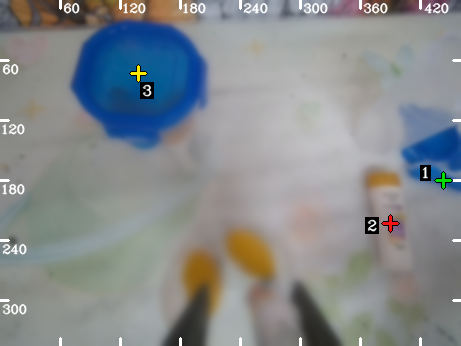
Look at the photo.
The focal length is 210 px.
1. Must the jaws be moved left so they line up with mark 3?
yes
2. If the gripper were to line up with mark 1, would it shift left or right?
right
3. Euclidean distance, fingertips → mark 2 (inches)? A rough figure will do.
10 inches
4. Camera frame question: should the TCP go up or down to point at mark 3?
up
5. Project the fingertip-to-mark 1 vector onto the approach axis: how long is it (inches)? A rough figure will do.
8 inches
